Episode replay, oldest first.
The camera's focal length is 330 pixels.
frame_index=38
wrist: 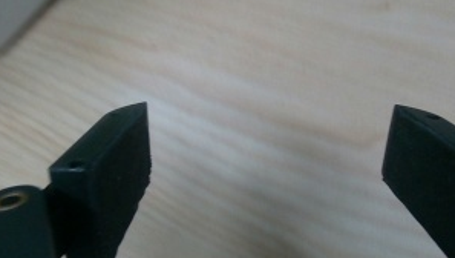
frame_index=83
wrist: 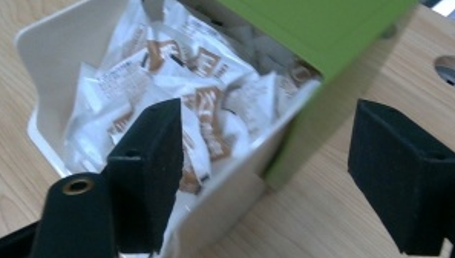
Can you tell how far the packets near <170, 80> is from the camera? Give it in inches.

7.5 inches

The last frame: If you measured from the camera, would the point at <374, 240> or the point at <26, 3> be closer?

the point at <374, 240>

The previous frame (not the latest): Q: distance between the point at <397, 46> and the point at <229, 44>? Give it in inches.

4.0 inches

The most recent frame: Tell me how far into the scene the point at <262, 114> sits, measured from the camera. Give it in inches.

7.4 inches

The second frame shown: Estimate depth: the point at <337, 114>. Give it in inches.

9.7 inches

